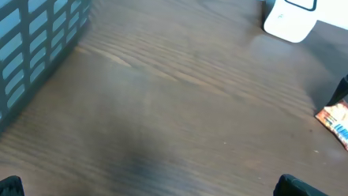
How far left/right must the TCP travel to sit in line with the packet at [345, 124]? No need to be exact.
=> Right 11 in
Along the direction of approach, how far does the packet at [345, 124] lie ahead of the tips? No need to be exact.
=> 10 in
